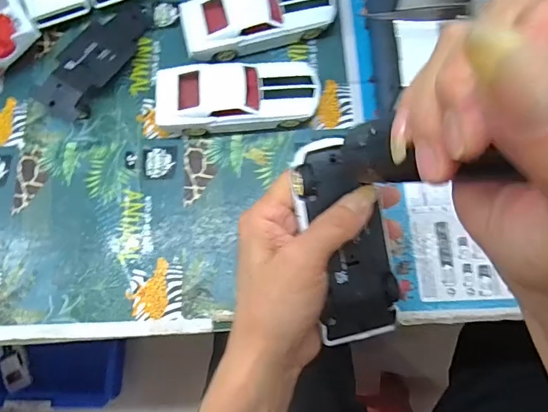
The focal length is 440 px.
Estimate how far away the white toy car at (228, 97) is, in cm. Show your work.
Edge pixels: (155, 99), (320, 96)
Physical span: about 13.4 cm
Span in pixels = sqrt((320 - 155)^2 + (99 - 96)^2) = 165 px
Distance from the camera = focal length * physical span / span in pixels = 440 * 13.4 / 165 = 35.7 cm
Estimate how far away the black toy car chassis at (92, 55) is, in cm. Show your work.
Edge pixels: (136, 4), (52, 114)
Physical span: about 12.0 cm
Span in pixels = sqrt((136 - 52)^2 + (114 - 4)^2) = 138 px
Distance from the camera = focal length * physical span / span in pixels = 440 * 12.0 / 138 = 38.3 cm
